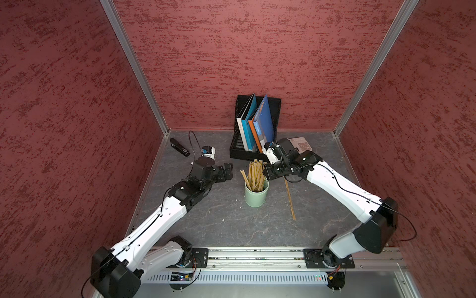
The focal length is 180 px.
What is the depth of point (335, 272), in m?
0.729
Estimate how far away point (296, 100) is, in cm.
107.1
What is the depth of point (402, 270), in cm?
73.1
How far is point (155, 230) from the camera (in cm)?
45.0
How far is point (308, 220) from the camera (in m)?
0.862
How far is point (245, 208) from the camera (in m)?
0.895
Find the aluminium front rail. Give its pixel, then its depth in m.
(229, 259), 0.767 m
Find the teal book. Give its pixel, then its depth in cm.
(253, 108), 92.5 cm
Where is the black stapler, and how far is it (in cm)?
(174, 142), 111.2 cm
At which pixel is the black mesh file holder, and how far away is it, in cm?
(237, 148), 115.4 cm
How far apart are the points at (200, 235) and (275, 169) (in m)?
0.469
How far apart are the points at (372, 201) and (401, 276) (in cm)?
57.7
